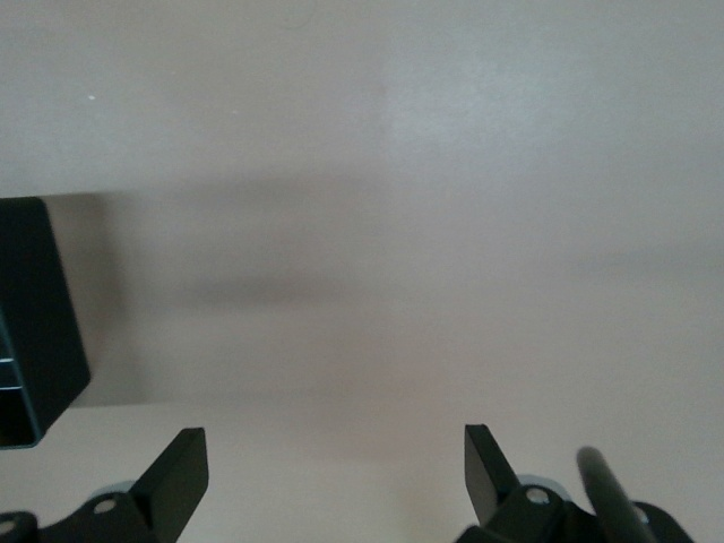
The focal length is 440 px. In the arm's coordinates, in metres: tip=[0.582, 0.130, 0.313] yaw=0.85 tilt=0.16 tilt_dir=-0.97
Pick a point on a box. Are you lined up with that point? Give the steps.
Box: at (35, 328)
Spot straight below the gripper: (363, 248)
Error right in the picture ≈ -0.309 m
Error up in the picture ≈ -0.056 m
Picture right, in the arm's axes = (cos(yaw), sin(yaw)) = (cos(0.85), sin(0.85)) = (0.660, 0.751)
Picture up, in the arm's axes = (-sin(yaw), cos(yaw)) = (-0.751, 0.660)
Move = error right · picture right + error up · picture up = -0.309 · (0.660, 0.751) + (-0.056) · (-0.751, 0.660) = (-0.162, -0.269) m
Goal = tip + move = (0.582, 0.130) + (-0.162, -0.269) = (0.420, -0.139) m
Length of the move = √((-0.162)² + (-0.269)²) = 0.314 m
Lined up (within 0.02 m)? 0.314 ≥ 0.02, so no
